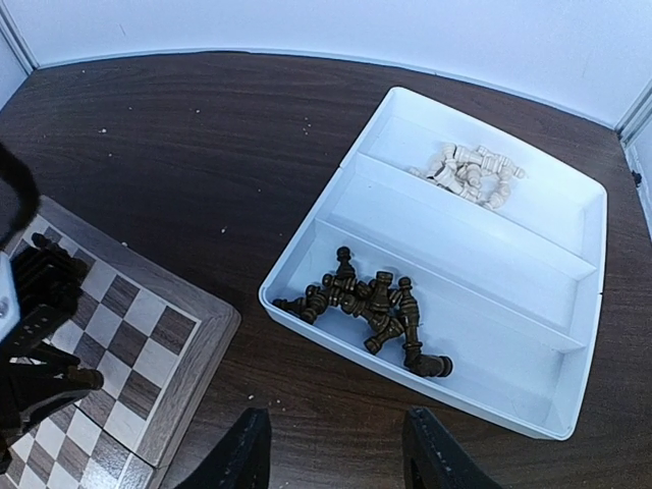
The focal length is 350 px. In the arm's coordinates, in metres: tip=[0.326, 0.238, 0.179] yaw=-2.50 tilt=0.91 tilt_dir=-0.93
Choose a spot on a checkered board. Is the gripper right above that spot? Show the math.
Checkered board: pixel (125, 333)
Spot straight below the gripper: (335, 418)
Error right in the picture ≈ -0.169 m
Error up in the picture ≈ 0.054 m
Picture right, in the arm's axes = (cos(yaw), sin(yaw)) = (cos(-2.50), sin(-2.50)) = (-0.801, -0.598)
Picture up, in the arm's axes = (-sin(yaw), cos(yaw)) = (0.598, -0.801)
Move = error right × picture right + error up × picture up = -0.169 × (-0.801, -0.598) + 0.054 × (0.598, -0.801) = (0.168, 0.058) m
Goal = tip + move = (0.326, 0.238) + (0.168, 0.058) = (0.494, 0.296) m
Length of the move = √(0.168² + 0.058²) = 0.178 m
Lined up (within 0.02 m)? 0.178 ≥ 0.02, so no
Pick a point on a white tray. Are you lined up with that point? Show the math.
White tray: pixel (507, 279)
Spot straight below the gripper: (335, 418)
Error right in the picture ≈ 0.160 m
Error up in the picture ≈ 0.109 m
Picture right, in the arm's axes = (cos(yaw), sin(yaw)) = (cos(-2.50), sin(-2.50)) = (-0.801, -0.598)
Picture up, in the arm's axes = (-sin(yaw), cos(yaw)) = (0.598, -0.801)
Move = error right × picture right + error up × picture up = 0.160 × (-0.801, -0.598) + 0.109 × (0.598, -0.801) = (-0.063, -0.183) m
Goal = tip + move = (0.326, 0.238) + (-0.063, -0.183) = (0.263, 0.055) m
Length of the move = √((-0.063)² + (-0.183)²) = 0.194 m
Lined up (within 0.02 m)? 0.194 ≥ 0.02, so no
